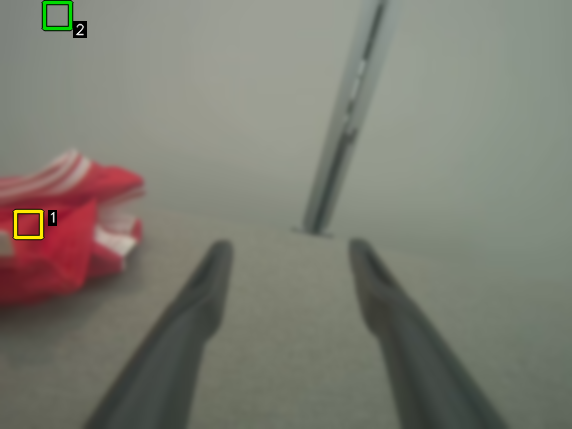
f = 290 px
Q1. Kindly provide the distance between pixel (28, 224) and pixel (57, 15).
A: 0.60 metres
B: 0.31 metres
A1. A

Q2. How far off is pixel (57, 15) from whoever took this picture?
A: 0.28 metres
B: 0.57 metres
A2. B

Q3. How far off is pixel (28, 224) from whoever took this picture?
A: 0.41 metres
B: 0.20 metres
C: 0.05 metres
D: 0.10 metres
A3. B

